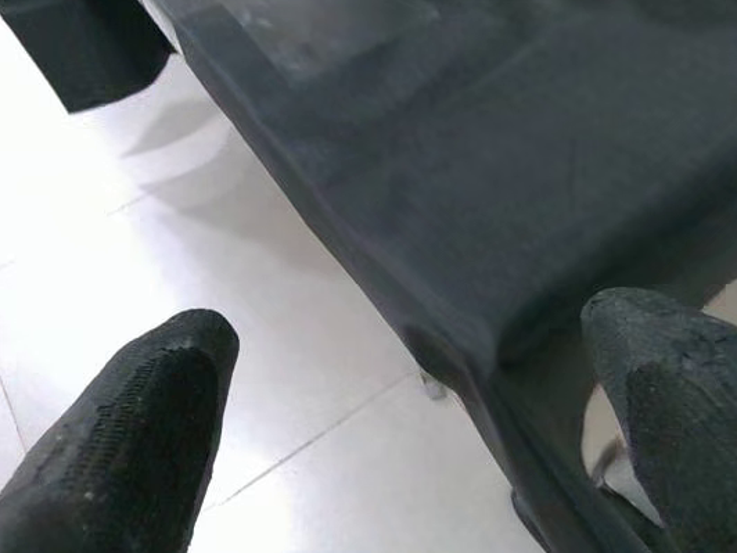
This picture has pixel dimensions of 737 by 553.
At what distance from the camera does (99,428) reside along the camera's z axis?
6.6 cm

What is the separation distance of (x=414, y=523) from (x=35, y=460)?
871 millimetres

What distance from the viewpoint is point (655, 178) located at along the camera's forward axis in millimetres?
174

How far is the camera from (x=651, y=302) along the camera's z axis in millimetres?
88

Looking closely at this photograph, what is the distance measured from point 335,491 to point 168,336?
2.828 feet

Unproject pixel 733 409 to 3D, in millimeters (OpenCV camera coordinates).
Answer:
(42, 15, 64)

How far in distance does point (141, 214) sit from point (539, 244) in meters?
1.10

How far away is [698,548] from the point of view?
7.0cm

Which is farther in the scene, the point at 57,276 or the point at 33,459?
the point at 57,276

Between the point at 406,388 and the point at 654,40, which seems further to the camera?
the point at 406,388

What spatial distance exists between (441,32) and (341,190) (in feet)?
0.25

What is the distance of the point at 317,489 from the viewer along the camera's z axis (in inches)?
34.78

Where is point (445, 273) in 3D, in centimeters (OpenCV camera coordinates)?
(2.4, -0.1, 17.1)

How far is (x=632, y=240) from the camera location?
0.549 ft

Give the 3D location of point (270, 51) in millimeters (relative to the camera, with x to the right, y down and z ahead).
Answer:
(-41, -95, 233)

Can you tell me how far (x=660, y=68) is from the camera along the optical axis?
0.19 metres

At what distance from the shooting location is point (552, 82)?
0.635 feet

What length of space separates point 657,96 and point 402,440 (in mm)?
806

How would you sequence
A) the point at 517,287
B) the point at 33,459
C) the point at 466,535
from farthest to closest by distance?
the point at 466,535, the point at 517,287, the point at 33,459

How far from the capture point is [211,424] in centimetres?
8.6

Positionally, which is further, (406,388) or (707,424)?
(406,388)

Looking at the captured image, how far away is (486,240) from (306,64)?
0.358ft

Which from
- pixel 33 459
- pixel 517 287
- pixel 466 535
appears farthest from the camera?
pixel 466 535
